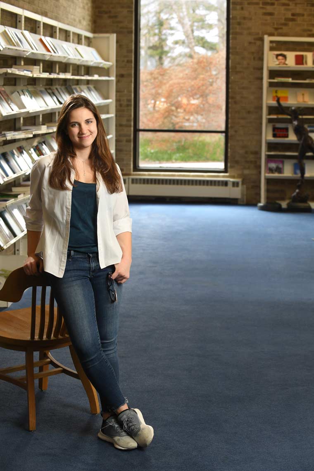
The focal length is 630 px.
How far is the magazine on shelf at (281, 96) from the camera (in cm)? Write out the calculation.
Edges: (271, 96), (288, 96)
True size ≈ 27.1 cm
Apparent size = 288 - 271 = 17 px
Depth = focal length · true size / apparent size = 630 · 27.1 / 17 = 1004.3 cm
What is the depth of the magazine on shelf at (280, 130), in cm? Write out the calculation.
Edges: (271, 131), (288, 131)
True size ≈ 27.6 cm
Apparent size = 288 - 271 = 17 px
Depth = focal length · true size / apparent size = 630 · 27.6 / 17 = 1022.8 cm
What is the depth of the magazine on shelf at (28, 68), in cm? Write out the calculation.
Edges: (12, 67), (40, 70)
True size ≈ 25.6 cm
Apparent size = √((40 - 12)² + (70 - 67)²) = 28 px
Depth = focal length · true size / apparent size = 630 · 25.6 / 28 = 576.0 cm
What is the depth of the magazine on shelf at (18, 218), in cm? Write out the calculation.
Edges: (11, 207), (26, 230)
True size ≈ 24.3 cm
Apparent size = √((26 - 11)² + (230 - 207)²) = 27 px
Depth = focal length · true size / apparent size = 630 · 24.3 / 27 = 567.0 cm
